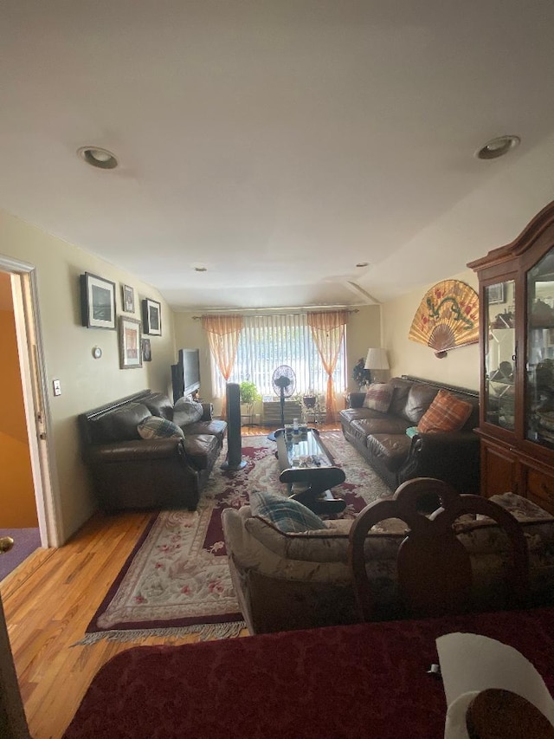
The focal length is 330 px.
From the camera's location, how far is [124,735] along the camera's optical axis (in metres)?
0.60

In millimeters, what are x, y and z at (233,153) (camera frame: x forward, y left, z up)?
(1549, 207, 1022)

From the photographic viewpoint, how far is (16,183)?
172 centimetres

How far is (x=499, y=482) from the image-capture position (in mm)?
2105

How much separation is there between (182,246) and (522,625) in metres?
3.15

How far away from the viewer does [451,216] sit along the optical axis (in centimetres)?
242

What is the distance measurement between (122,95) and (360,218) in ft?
5.81

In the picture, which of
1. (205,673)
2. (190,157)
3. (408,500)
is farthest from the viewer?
(190,157)

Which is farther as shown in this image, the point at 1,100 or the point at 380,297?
the point at 380,297

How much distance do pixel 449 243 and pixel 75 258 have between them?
10.7 feet

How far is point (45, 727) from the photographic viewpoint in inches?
49.8

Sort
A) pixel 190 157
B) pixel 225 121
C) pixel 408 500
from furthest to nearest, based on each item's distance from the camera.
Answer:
pixel 190 157, pixel 225 121, pixel 408 500

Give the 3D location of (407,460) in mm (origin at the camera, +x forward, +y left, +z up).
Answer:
(2824, -1126, -786)

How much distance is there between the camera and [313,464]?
9.37ft

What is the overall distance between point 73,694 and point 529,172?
331cm

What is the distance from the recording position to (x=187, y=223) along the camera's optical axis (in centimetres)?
240

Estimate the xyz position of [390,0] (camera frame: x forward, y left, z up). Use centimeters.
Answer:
(88, -31, 99)

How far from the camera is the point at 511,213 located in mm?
2160

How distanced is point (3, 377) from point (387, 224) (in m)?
3.58

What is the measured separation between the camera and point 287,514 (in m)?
1.36

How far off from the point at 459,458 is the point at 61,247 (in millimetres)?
3637

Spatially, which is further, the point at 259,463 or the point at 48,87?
the point at 259,463
